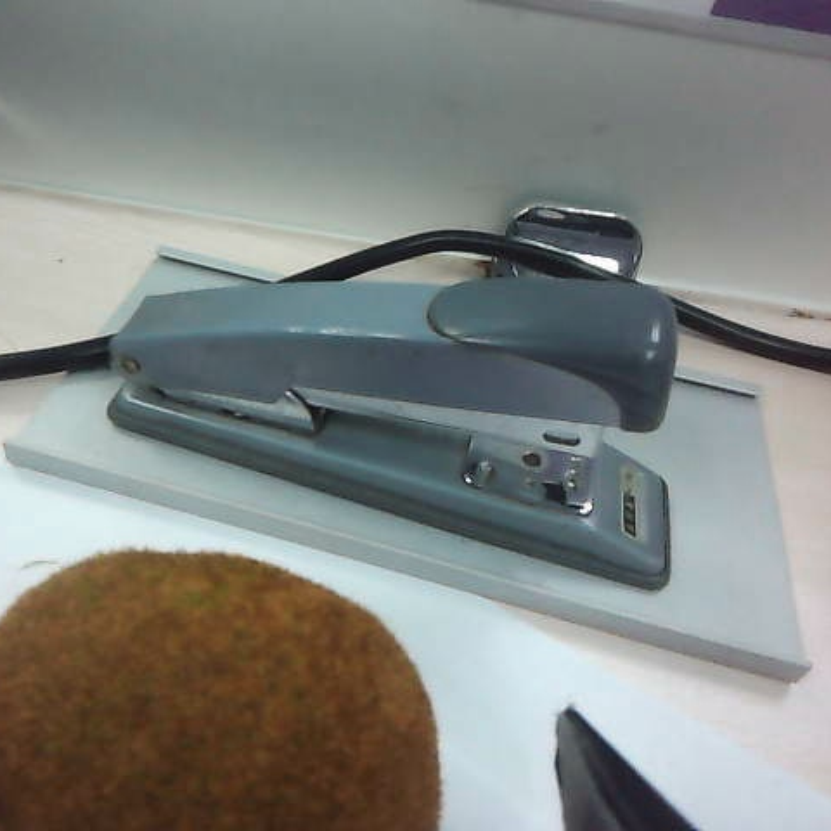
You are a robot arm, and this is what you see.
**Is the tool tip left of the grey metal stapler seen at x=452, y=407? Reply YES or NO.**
YES

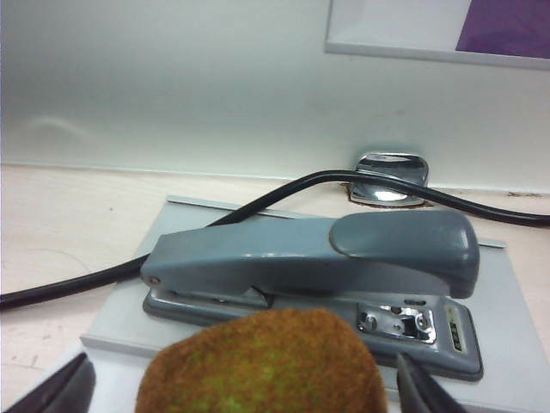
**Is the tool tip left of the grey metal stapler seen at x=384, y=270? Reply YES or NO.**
YES

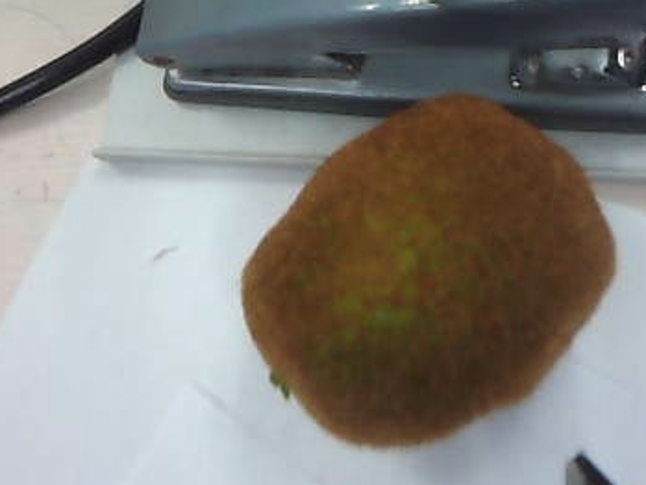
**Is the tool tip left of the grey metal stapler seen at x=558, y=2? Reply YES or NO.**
YES

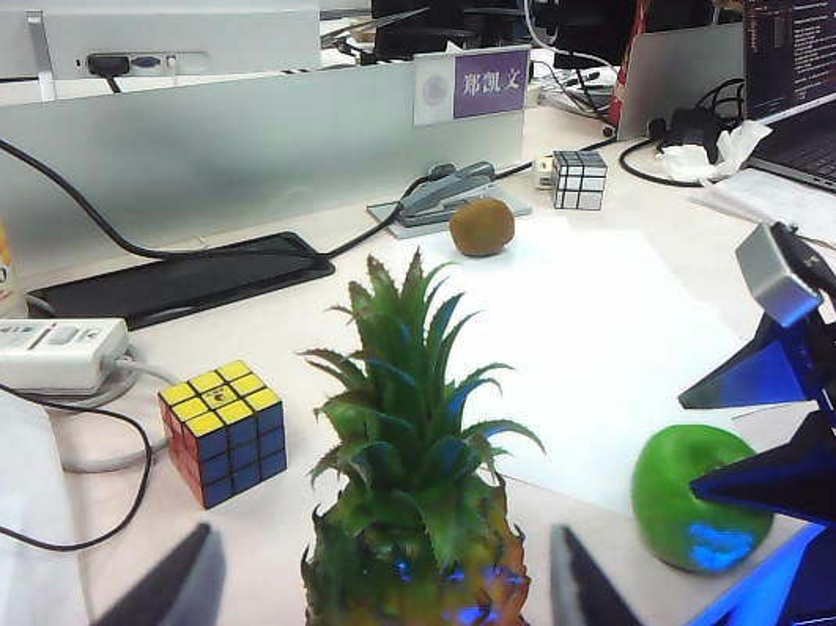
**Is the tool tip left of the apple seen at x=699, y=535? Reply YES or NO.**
YES

